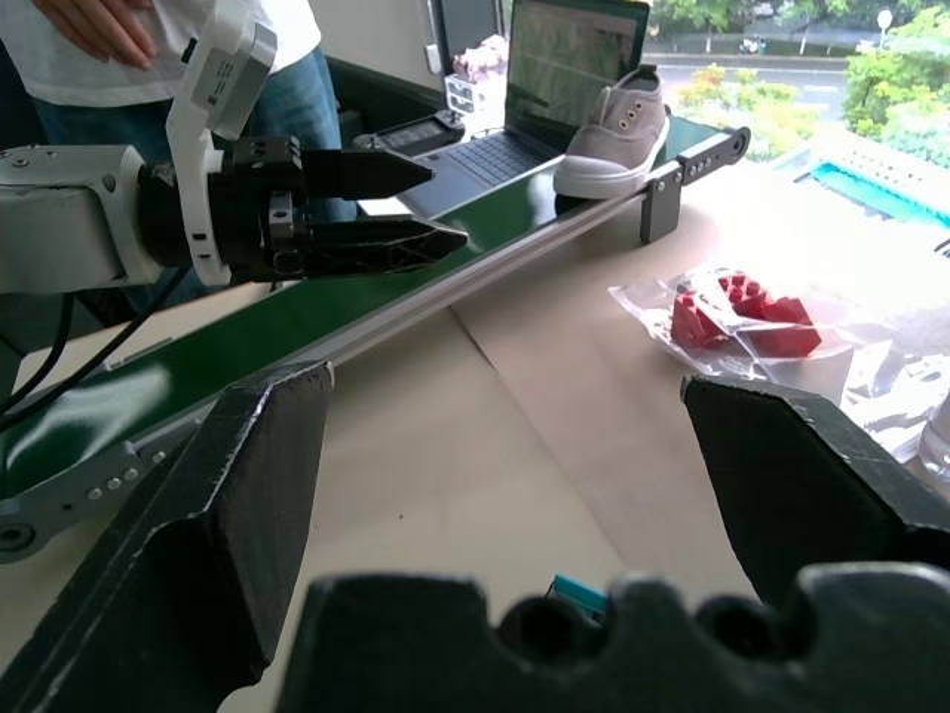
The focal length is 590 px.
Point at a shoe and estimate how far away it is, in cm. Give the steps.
Location: (609, 159)
Endpoints: (592, 121), (654, 158)
Size in pixels = √((654 - 592)² + (158 - 121)²) = 72 px
True size ≈ 6.3 cm
Depth = focal length · true size / size in pixels = 590 · 6.3 / 72 = 51.6 cm
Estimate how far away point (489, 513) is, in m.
0.360
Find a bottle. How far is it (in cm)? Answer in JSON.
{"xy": [938, 461], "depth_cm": 31.3}
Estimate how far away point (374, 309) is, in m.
0.424
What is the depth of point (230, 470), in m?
0.063
